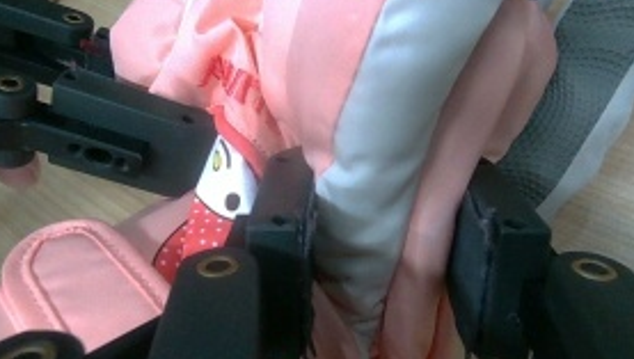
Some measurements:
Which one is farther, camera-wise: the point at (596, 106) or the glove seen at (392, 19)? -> The point at (596, 106).
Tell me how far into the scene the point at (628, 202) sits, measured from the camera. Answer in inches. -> 5.2 in.
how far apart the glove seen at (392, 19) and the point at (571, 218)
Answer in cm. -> 9.8 cm.
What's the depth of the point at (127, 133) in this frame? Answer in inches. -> 3.8 in.
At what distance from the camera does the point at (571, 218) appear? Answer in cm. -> 13.6 cm.
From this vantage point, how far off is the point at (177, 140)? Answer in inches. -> 3.8 in.
